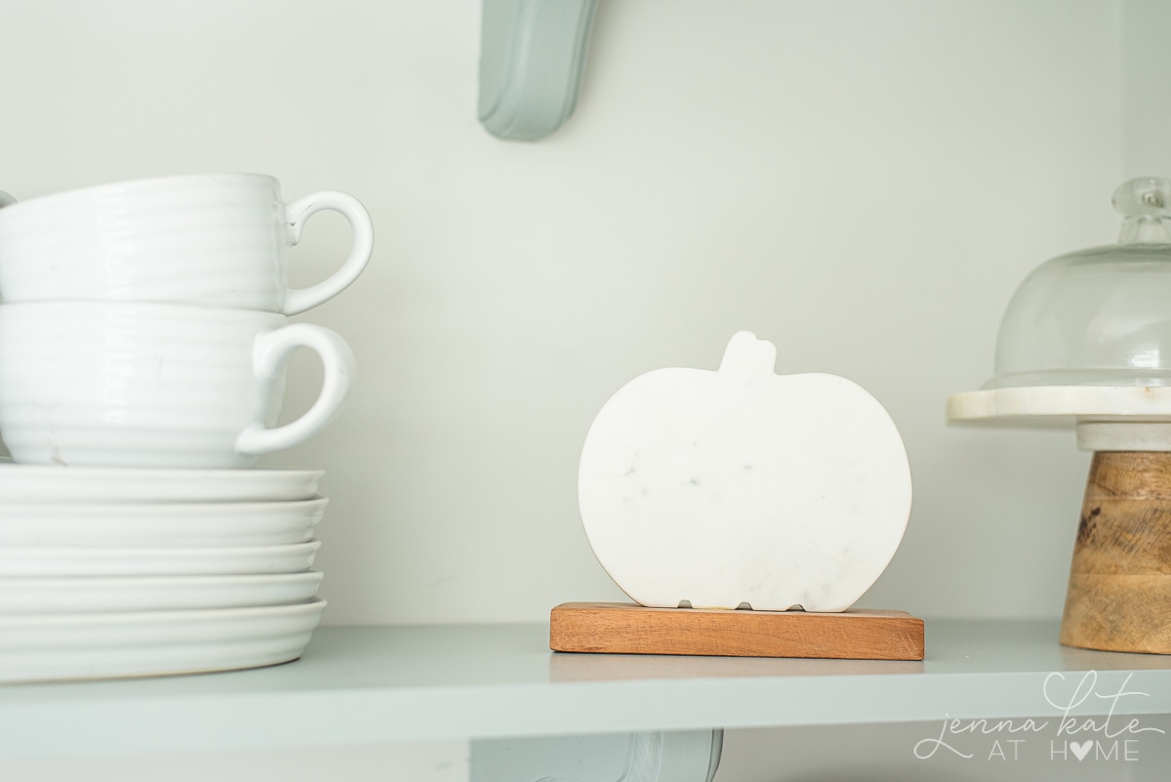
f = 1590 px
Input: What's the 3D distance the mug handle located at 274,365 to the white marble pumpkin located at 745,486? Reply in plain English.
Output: In the real scene, the mug handle located at 274,365 and the white marble pumpkin located at 745,486 are separated by 21.4 cm, point to point.
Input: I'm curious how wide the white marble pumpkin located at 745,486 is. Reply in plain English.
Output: The white marble pumpkin located at 745,486 is roughly 14.8 cm across.
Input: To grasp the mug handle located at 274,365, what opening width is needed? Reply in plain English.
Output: The mug handle located at 274,365 measures 4.1 cm across.
